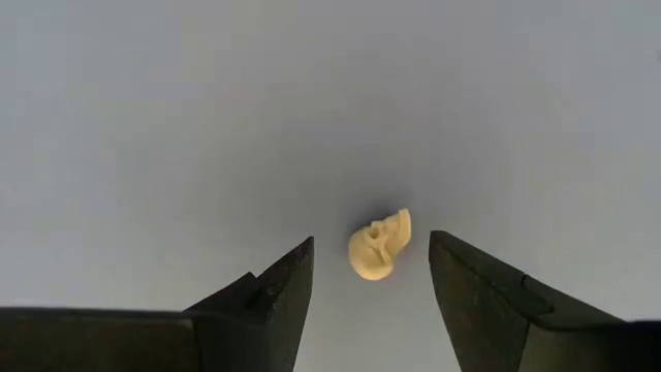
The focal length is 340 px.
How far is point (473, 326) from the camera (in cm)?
7.8
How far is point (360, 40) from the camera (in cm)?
9.6
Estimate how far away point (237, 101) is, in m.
0.100
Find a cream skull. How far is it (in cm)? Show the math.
Position in the image: (378, 246)
Edges: (350, 263), (411, 233)
Size in the image = sqrt((411 - 350)**2 + (263 - 233)**2) = 68 px
Actual size ~ 2.1 cm
Distance = focal length * actual size / size in the image = 340 * 2.1 / 68 = 10.5 cm
